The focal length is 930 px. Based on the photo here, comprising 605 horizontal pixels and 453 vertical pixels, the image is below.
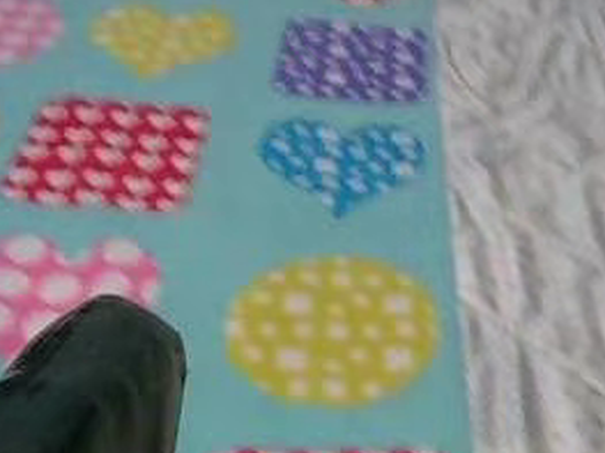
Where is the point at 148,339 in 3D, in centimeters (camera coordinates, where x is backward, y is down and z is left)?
(-9.5, 1.1, 1.5)

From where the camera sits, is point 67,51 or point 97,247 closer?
point 97,247

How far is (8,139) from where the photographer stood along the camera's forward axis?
74.0cm

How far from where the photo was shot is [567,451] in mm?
507

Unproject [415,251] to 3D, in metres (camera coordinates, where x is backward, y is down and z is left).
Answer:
(-0.646, 0.018, -0.079)

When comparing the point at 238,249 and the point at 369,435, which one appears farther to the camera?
the point at 238,249

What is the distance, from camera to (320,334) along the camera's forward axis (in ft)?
1.898

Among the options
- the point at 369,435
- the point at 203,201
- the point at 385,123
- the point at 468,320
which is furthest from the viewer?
the point at 385,123

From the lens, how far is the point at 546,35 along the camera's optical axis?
35.88 inches

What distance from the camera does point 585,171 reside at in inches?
28.66

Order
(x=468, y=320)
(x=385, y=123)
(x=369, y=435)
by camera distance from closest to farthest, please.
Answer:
1. (x=369, y=435)
2. (x=468, y=320)
3. (x=385, y=123)

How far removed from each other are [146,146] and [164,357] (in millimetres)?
654

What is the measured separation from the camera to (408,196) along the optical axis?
2.289ft

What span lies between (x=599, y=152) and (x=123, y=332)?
0.710 meters

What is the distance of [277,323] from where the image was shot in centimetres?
58.8

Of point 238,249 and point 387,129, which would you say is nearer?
point 238,249

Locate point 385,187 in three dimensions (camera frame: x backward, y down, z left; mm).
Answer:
(-705, -28, -63)

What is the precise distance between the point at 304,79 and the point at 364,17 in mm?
135

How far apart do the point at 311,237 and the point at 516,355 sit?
0.555 feet

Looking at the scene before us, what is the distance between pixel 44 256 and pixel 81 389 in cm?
57.7

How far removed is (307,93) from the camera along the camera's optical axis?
2.650ft

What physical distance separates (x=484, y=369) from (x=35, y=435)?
50.8 cm

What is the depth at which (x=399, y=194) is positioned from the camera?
698mm
